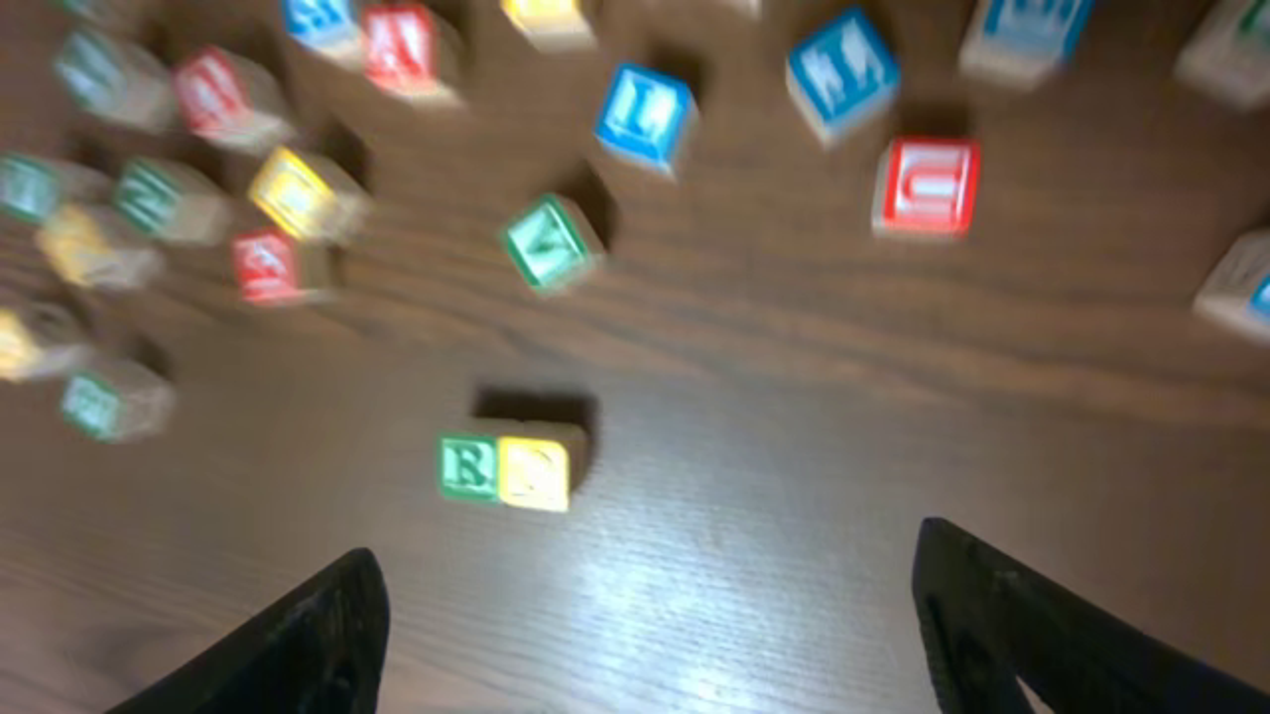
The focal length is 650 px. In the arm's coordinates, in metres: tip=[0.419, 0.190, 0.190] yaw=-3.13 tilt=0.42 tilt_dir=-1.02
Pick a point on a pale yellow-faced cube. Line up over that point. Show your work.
Pale yellow-faced cube: pixel (536, 467)
Going straight down, the gripper lands at: (732, 403)
Gap right in the picture ≈ -0.081 m
Gap up in the picture ≈ -0.027 m
Picture right, in the arm's axes = (cos(yaw), sin(yaw)) = (cos(-3.13), sin(-3.13)) = (-1.000, -0.012)
Picture up, in the arm's axes = (-sin(yaw), cos(yaw)) = (0.012, -1.000)
Move = gap right × picture right + gap up × picture up = -0.081 × (-1.000, -0.012) + (-0.027) × (0.012, -1.000) = (0.081, 0.028) m
Goal = tip + move = (0.419, 0.190) + (0.081, 0.028) = (0.500, 0.218) m
Length of the move = √(0.081² + 0.028²) = 0.086 m
Already lined up (within 0.02 m)? 0.086 ≥ 0.02, so no
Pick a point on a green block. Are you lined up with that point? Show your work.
Green block: pixel (469, 453)
Going straight down, the gripper lands at: (732, 403)
Gap right in the picture ≈ -0.113 m
Gap up in the picture ≈ -0.023 m
Picture right, in the arm's axes = (cos(yaw), sin(yaw)) = (cos(-3.13), sin(-3.13)) = (-1.000, -0.012)
Picture up, in the arm's axes = (-sin(yaw), cos(yaw)) = (0.012, -1.000)
Move = gap right × picture right + gap up × picture up = -0.113 × (-1.000, -0.012) + (-0.023) × (0.012, -1.000) = (0.113, 0.024) m
Goal = tip + move = (0.419, 0.190) + (0.113, 0.024) = (0.532, 0.214) m
Length of the move = √(0.113² + 0.024²) = 0.116 m
Lined up (within 0.02 m)? 0.116 ≥ 0.02, so no
